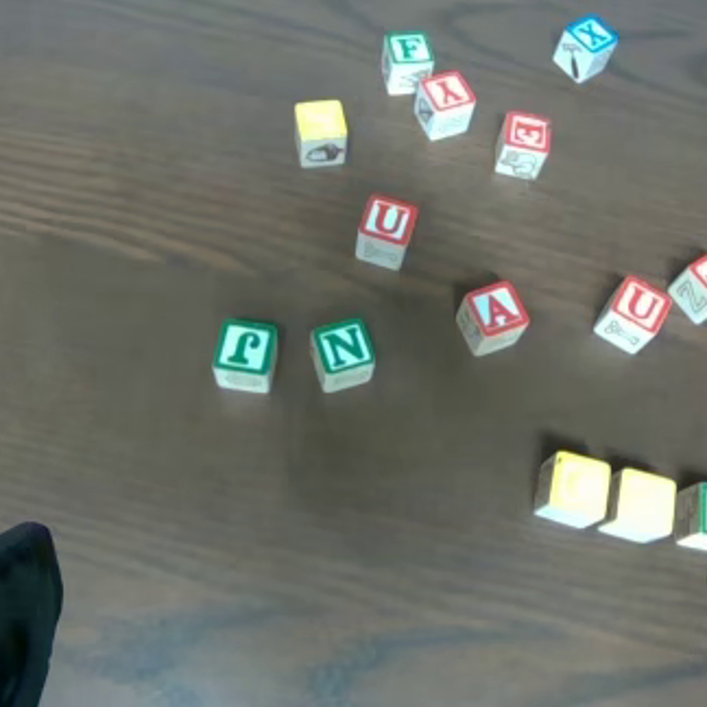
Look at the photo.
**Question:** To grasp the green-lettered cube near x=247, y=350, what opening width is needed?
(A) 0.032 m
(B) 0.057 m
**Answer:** (A)

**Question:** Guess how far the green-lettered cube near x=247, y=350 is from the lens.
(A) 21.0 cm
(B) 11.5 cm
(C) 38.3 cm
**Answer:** (C)

